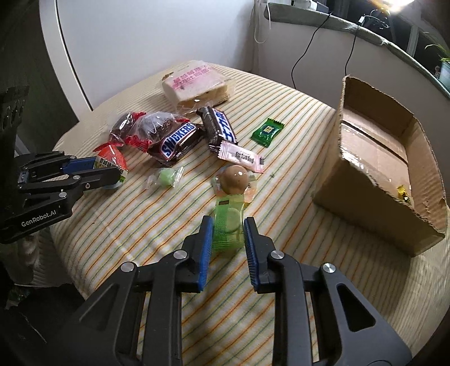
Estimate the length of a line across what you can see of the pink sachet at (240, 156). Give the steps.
True size ≈ 4.9 cm
Endpoints: (219, 148), (263, 166)
Apparent size = √((263 − 219)² + (166 − 148)²) = 48 px
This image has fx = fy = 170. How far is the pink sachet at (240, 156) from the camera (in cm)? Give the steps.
Distance = focal length × true size ÷ apparent size = 170 × 4.9 ÷ 48 = 17.4 cm
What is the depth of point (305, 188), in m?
0.16
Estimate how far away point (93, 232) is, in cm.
13.2
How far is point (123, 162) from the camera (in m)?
0.16
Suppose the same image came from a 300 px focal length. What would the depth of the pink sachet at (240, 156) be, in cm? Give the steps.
Distance = focal length × true size ÷ apparent size = 300 × 4.9 ÷ 48 = 30.6 cm
